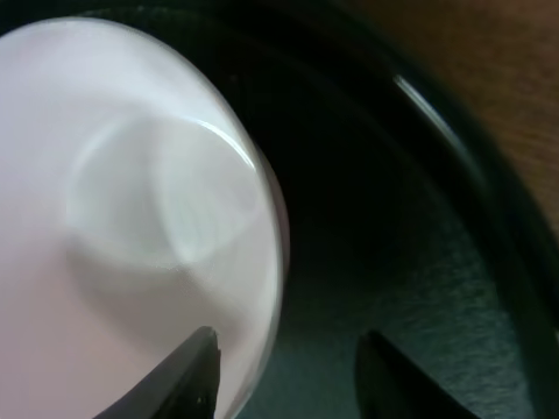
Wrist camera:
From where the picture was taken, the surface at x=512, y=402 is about 10.8 cm away.
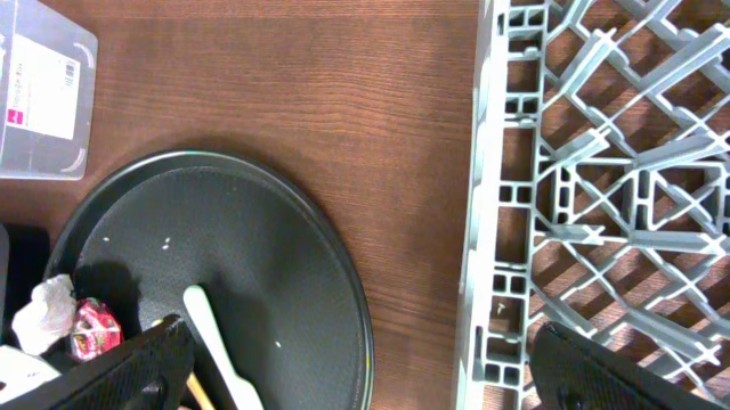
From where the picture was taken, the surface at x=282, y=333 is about 33.6 cm away.
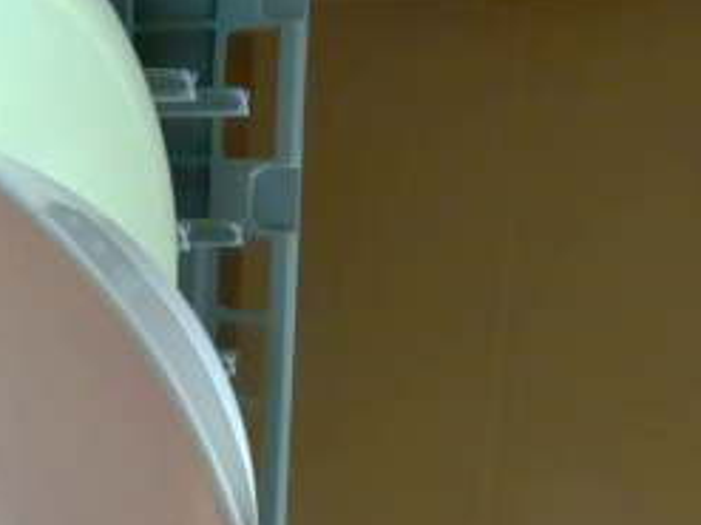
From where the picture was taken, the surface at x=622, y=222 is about 61.4 cm away.
